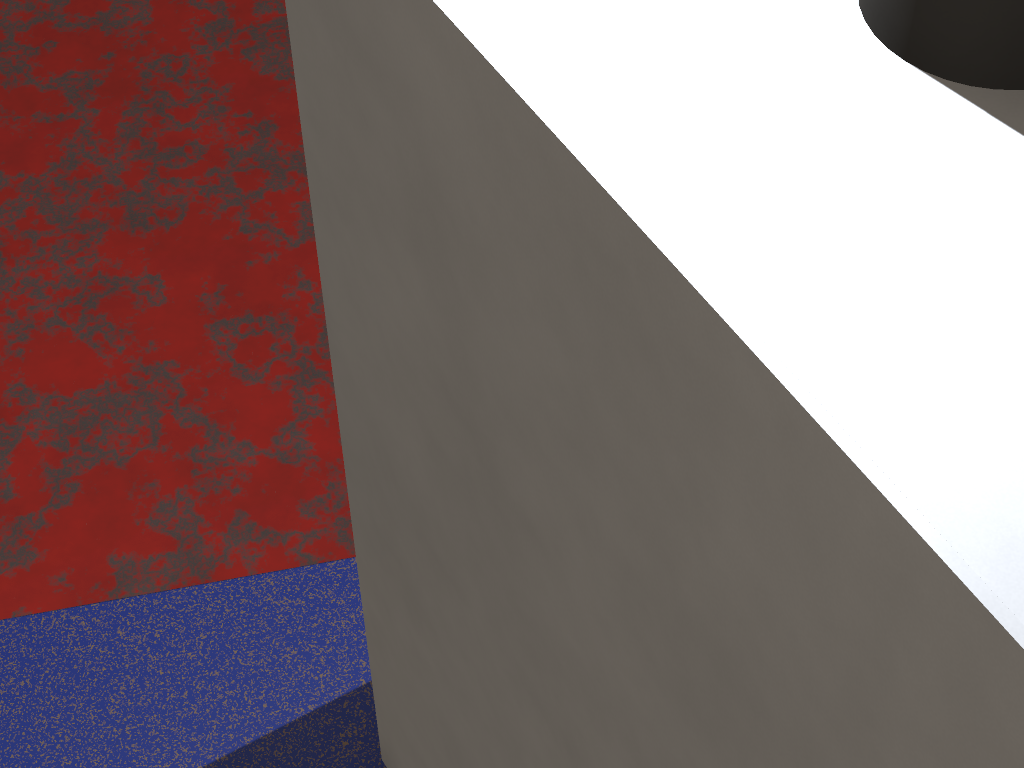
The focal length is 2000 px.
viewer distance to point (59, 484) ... 202.1 cm.
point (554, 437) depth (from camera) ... 62.8 cm.
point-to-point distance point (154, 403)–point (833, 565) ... 166.2 cm.
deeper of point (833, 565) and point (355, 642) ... Point (355, 642).
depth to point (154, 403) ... 208.8 cm.
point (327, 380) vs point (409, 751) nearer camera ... Point (409, 751).
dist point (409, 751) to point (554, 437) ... 42.4 cm.
